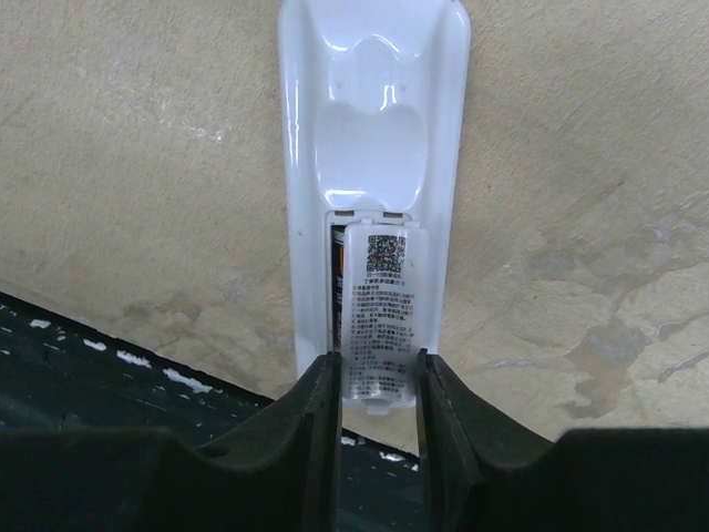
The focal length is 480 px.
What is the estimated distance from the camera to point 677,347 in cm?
17.2

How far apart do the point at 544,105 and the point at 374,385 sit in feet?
0.317

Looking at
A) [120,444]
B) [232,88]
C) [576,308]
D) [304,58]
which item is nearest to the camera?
[120,444]

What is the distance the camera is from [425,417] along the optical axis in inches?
4.33

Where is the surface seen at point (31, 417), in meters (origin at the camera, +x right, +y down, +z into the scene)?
(-0.133, 0.063, 0.205)

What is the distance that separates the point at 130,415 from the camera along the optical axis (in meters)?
0.202

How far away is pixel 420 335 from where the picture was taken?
14.0 centimetres

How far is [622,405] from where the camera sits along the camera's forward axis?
0.614ft

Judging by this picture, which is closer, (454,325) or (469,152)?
(469,152)

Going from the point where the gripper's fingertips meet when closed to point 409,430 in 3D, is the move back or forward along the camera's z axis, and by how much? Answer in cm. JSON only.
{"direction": "forward", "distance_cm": 5.3}

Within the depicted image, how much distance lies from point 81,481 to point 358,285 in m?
0.107

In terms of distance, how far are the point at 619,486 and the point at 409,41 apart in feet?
0.356

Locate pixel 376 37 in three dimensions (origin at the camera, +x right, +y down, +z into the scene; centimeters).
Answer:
(0.5, -5.4, 11.4)

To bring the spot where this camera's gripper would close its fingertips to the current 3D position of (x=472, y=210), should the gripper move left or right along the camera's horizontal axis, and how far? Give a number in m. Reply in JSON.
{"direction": "right", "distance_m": 0.030}

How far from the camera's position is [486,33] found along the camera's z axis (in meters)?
0.130

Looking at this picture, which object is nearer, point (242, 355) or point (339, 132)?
point (339, 132)

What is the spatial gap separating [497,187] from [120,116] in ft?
0.385

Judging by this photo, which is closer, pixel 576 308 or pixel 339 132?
pixel 339 132

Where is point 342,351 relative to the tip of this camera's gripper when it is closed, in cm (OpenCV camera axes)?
(-1.2, -0.3, -0.4)

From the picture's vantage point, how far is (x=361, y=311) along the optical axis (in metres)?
0.139

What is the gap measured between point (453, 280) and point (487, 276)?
0.47 inches

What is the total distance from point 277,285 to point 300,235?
0.036 meters

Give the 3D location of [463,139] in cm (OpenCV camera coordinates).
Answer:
(3.3, -3.8, 14.4)

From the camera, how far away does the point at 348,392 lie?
145 mm

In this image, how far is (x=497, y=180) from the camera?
0.149 meters

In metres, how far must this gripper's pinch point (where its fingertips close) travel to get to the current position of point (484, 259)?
0.049

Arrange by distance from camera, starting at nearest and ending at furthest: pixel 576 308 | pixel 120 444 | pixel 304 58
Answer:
1. pixel 120 444
2. pixel 304 58
3. pixel 576 308
